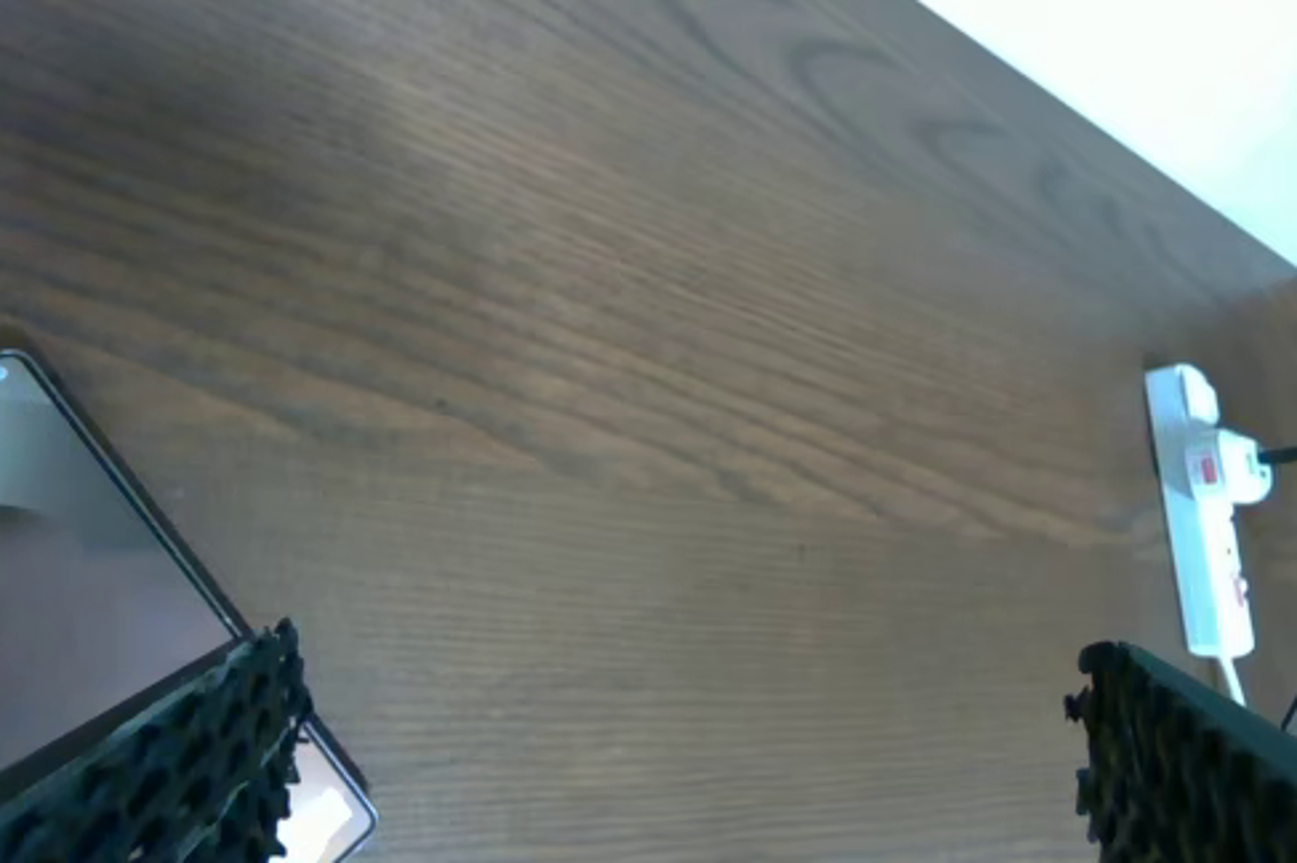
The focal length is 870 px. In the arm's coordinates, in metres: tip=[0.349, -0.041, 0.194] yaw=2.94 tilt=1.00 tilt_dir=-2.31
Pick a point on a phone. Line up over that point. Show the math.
Phone: at (41, 600)
Where the gripper would land: (261, 693)
Offset right in the picture ≈ -0.056 m
Offset up in the picture ≈ 0.020 m
Picture right, in the arm's axes = (cos(yaw), sin(yaw)) = (cos(2.94), sin(2.94)) = (-0.980, 0.200)
Picture up, in the arm's axes = (-sin(yaw), cos(yaw)) = (-0.200, -0.980)
Move = offset right * picture right + offset up * picture up = -0.056 * (-0.980, 0.200) + 0.020 * (-0.200, -0.980) = (0.051, -0.031) m
New position = tip + move = (0.349, -0.041) + (0.051, -0.031) = (0.400, -0.072) m
Distance to move = sqrt(0.051^2 + (-0.031)^2) = 0.060 m
Lined up before moving (within 0.02 m)? 0.060 >= 0.02, so no
